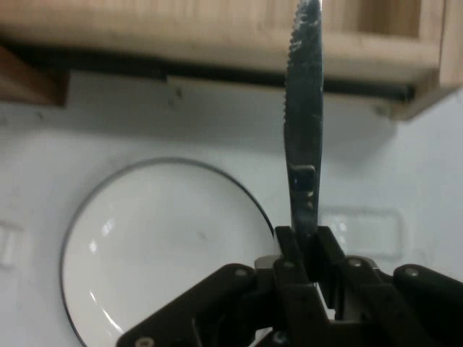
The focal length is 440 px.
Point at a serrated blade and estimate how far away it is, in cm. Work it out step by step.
Location: (304, 72)
Endpoints: (285, 118), (322, 119)
Size in pixels = √((322 − 285)² + (119 − 118)²) = 37 px
True size ≈ 1.4 cm
Depth = focal length × true size ÷ size in pixels = 440 × 1.4 ÷ 37 = 16.6 cm
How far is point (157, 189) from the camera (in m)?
0.38
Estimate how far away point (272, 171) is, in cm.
37.9
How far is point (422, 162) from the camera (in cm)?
37.4
